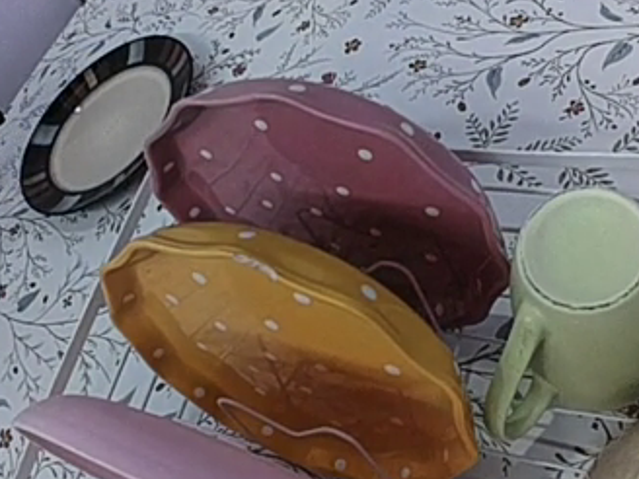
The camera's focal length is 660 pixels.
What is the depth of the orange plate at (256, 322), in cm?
27.9
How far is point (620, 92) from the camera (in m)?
0.420
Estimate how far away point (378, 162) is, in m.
0.287
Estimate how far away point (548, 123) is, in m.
0.434
